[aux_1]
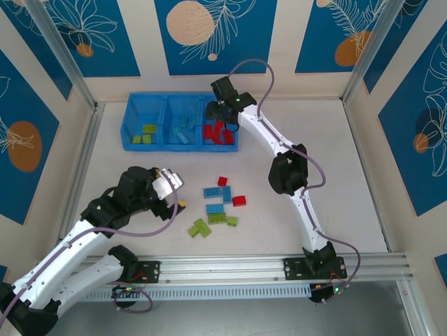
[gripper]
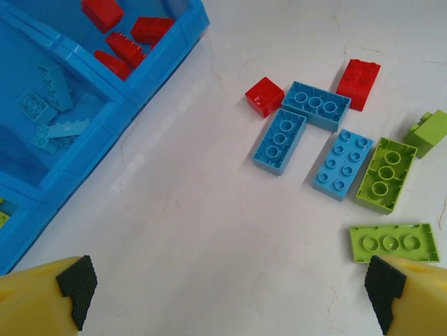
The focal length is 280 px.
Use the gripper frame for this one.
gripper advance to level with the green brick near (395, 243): 0.114 m.
